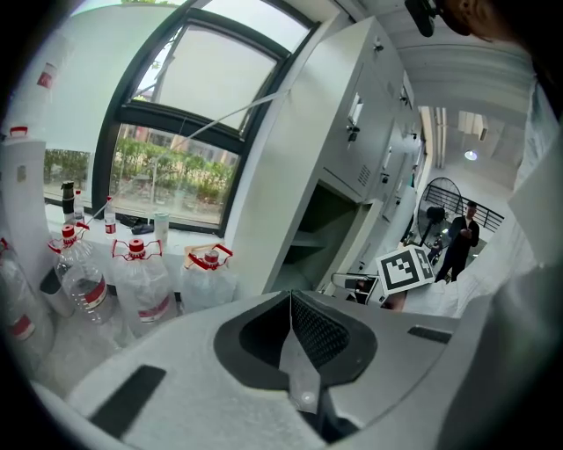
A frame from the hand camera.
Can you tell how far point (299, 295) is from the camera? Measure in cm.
approx. 10 centimetres
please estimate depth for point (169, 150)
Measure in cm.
approx. 60 centimetres
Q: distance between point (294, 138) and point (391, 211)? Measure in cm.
approx. 73 centimetres
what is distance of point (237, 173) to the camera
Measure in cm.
approx. 82 centimetres
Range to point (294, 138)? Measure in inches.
approx. 15 inches
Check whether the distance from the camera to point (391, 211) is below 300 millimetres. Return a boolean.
false
